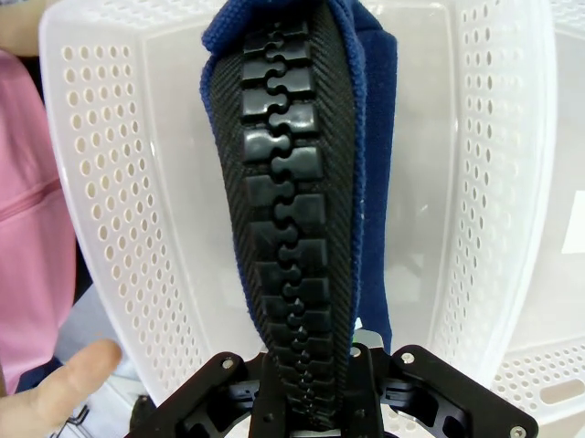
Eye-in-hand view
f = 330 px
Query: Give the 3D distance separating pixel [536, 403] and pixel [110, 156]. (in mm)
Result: 344 mm.
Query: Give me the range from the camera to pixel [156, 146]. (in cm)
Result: 19.2 cm.
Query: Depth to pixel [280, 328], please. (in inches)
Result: 2.6 in.
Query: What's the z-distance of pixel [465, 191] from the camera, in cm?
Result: 17.6 cm.
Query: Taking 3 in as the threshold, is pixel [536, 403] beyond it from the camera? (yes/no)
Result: Yes.
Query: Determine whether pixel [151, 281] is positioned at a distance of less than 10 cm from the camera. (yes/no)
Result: No.
